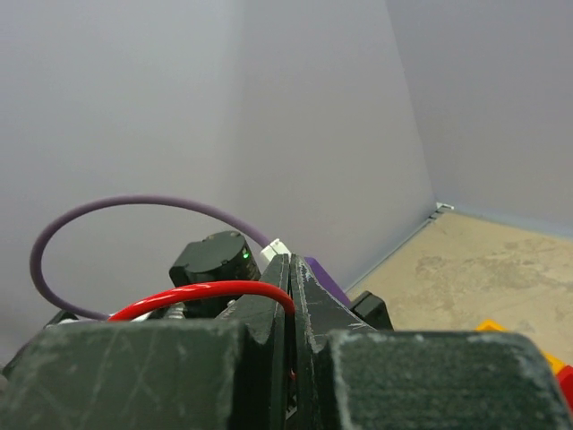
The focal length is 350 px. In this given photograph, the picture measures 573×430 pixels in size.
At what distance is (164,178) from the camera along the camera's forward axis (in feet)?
2.186

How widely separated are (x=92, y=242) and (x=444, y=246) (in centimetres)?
77.8

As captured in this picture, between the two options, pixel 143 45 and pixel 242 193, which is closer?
pixel 143 45

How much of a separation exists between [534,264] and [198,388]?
85.3 cm

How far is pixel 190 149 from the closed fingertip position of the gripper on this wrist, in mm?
585

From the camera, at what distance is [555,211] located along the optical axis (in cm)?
75.8

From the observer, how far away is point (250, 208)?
2.508 feet

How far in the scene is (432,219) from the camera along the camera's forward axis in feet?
3.277

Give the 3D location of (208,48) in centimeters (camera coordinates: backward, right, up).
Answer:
(-65.2, -15.9, 32.0)

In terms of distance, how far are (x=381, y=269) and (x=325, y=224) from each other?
18.9 centimetres

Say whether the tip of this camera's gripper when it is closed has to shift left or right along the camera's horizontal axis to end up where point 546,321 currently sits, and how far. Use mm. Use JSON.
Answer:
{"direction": "right", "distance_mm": 444}

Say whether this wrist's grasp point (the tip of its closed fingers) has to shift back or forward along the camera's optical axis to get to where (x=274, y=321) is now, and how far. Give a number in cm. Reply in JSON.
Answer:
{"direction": "back", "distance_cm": 6.7}

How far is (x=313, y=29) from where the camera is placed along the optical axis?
29.31 inches

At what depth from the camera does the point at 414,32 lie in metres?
0.801

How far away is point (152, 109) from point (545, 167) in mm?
789

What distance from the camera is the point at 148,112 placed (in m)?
0.629

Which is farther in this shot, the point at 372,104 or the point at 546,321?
the point at 372,104

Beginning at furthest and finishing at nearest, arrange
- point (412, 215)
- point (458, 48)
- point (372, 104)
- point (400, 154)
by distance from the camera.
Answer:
point (412, 215) → point (400, 154) → point (372, 104) → point (458, 48)

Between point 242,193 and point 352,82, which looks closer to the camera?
point 242,193

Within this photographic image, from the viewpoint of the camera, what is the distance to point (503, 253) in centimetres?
77.5

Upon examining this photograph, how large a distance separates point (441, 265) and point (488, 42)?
47.7cm

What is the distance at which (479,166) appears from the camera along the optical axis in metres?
0.856

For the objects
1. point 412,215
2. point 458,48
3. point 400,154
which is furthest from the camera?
point 412,215

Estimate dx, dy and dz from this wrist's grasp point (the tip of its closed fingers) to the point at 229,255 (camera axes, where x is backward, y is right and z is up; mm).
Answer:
(-120, -47, -9)

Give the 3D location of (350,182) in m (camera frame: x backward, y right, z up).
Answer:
(-0.880, 0.142, 0.095)

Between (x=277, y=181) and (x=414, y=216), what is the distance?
1.500 ft

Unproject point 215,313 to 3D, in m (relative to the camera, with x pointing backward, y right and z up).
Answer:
(-0.287, -0.064, -0.076)
